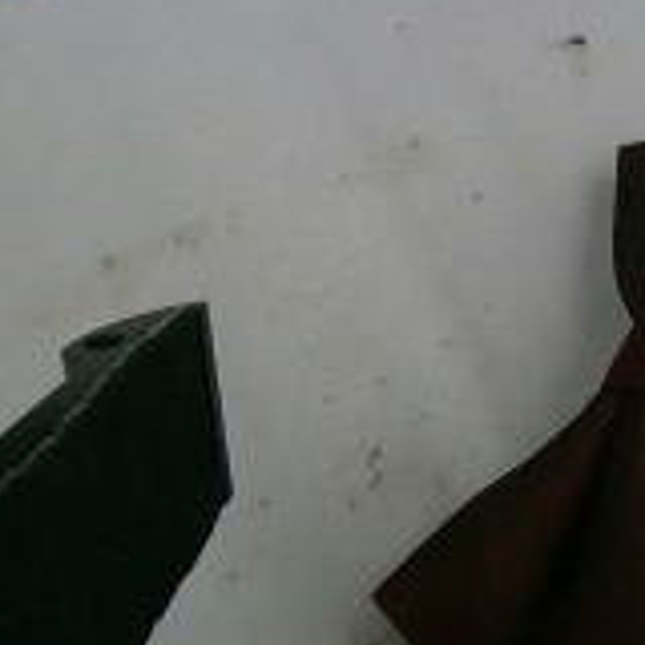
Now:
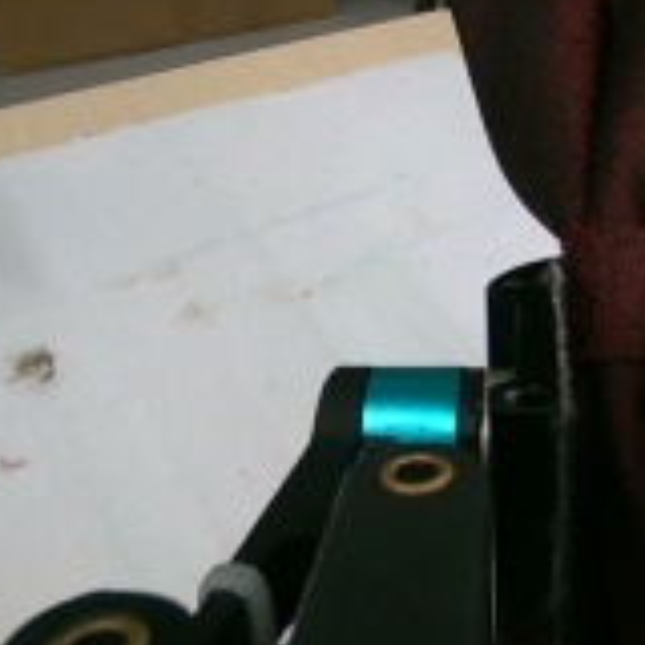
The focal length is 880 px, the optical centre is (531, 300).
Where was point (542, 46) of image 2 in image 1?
moved
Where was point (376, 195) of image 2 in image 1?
out of view
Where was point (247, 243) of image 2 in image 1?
out of view
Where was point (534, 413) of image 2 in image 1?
on the gripper
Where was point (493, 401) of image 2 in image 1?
on the gripper
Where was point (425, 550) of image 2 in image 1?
on the gripper
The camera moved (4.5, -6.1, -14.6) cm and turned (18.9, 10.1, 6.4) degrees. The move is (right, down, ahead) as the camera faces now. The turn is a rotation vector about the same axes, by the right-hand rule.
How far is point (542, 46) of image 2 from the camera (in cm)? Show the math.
In image 1: it moved, so can't triangulate
Depth by eye ≈ 11.1 cm
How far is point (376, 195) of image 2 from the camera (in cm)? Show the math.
In image 1: out of view, so can't triangulate
Depth by eye ≈ 51.7 cm
